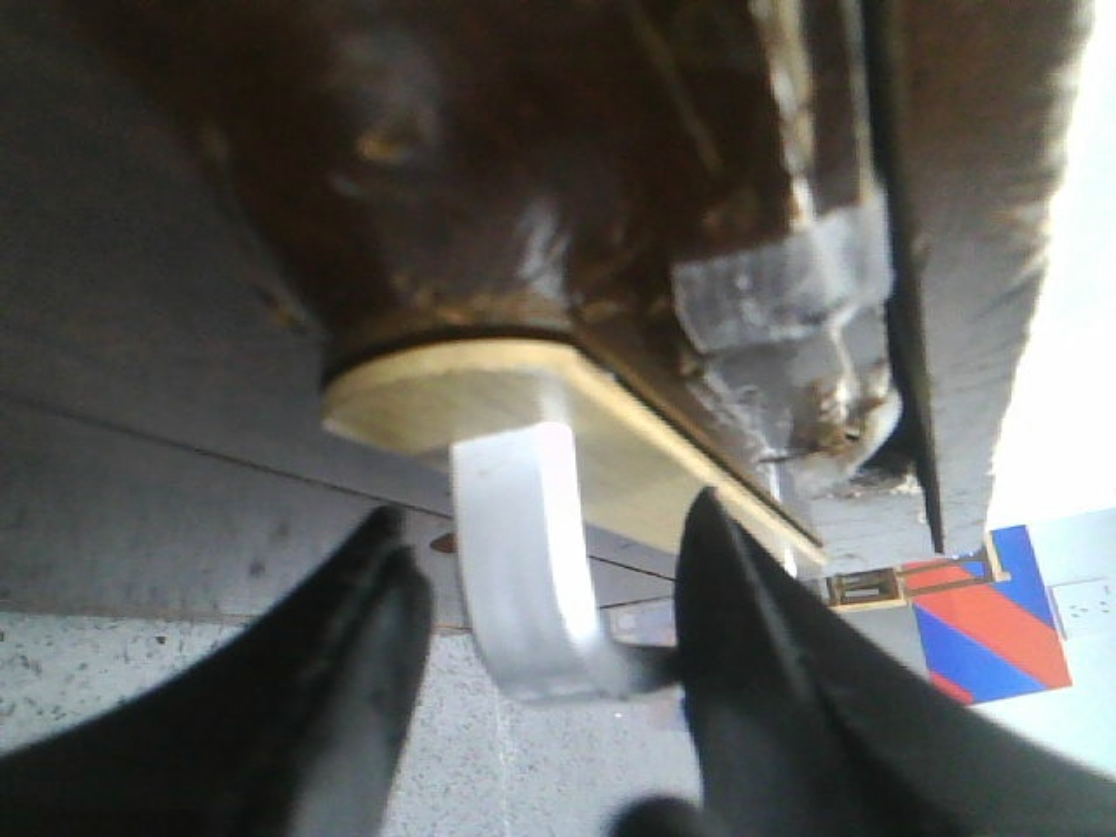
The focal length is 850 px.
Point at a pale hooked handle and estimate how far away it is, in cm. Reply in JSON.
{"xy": [532, 558], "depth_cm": 9.2}
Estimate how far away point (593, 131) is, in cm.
5.6
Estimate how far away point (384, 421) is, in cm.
8.8
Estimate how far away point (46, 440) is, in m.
0.095
